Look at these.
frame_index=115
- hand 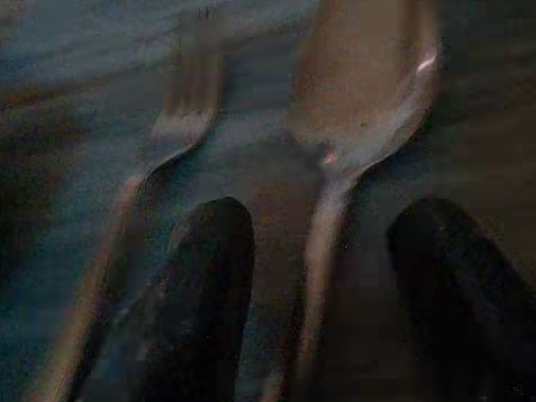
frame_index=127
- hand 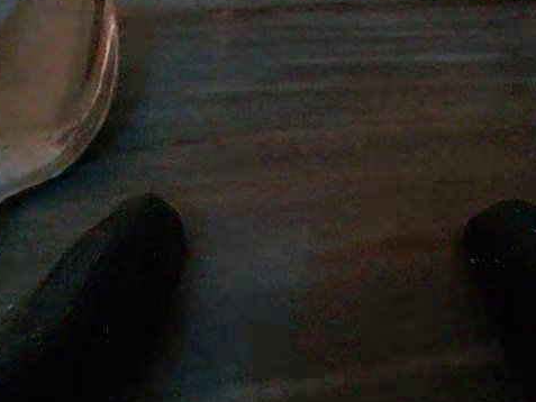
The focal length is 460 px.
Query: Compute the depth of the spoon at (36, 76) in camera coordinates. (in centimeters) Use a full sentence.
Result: The z-distance from the camera to the spoon at (36, 76) is 12 centimetres.
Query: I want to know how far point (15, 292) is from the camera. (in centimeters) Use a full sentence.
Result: The picture puts point (15, 292) at a depth of 9 centimetres.
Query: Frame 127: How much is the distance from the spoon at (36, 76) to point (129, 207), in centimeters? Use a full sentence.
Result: A string stretched from the spoon at (36, 76) to point (129, 207) would measure 5 centimetres.
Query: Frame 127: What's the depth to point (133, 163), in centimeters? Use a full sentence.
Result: The picture puts point (133, 163) at a depth of 11 centimetres.
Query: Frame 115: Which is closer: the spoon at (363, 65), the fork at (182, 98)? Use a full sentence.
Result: For the spoon at (363, 65) versus the fork at (182, 98), closer to the camera is the spoon.
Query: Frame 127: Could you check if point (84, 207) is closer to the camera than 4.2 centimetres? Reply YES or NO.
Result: NO
